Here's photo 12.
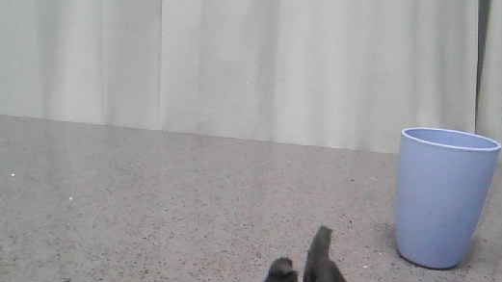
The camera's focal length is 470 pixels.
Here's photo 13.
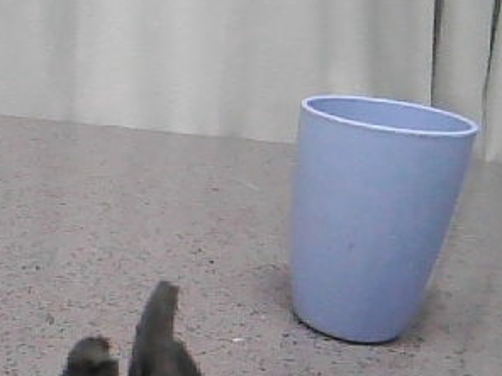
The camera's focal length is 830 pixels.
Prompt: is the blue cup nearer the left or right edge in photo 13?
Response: Right

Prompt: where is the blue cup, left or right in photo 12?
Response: Right

